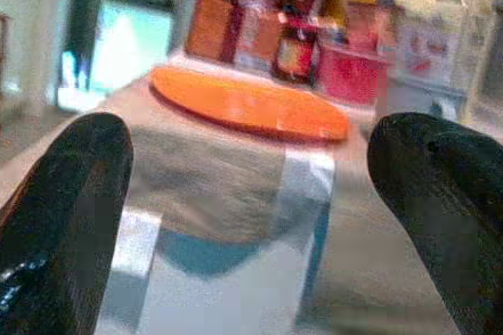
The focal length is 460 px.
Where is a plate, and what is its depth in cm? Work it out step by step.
Location: (251, 105)
Opposite edges: (148, 79), (351, 130)
Apparent size = sqrt((351 - 148)^2 + (130 - 79)^2) = 209 px
Real size: about 21.6 cm
Distance = focal length * real size / apparent size = 460 * 21.6 / 209 = 47.5 cm
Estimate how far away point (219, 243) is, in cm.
41.4
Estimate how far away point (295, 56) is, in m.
0.748
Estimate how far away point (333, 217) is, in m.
0.401
